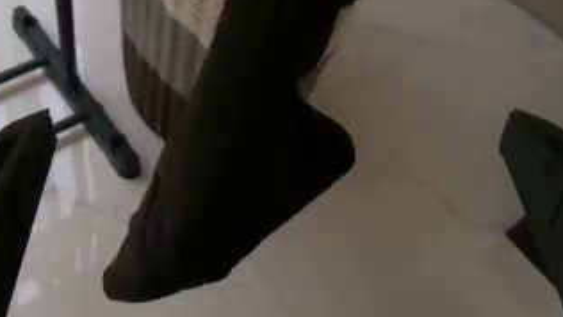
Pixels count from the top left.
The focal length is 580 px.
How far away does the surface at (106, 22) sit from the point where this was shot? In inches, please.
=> 42.0in, roughly.
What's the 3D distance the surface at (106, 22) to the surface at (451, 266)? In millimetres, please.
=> It's about 747mm.
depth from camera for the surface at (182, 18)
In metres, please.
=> About 0.722m from the camera.
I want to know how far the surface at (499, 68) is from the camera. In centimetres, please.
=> It's roughly 127.7cm from the lens.
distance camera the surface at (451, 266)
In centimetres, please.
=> Looks like 97.5cm.
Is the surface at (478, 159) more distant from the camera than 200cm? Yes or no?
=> no
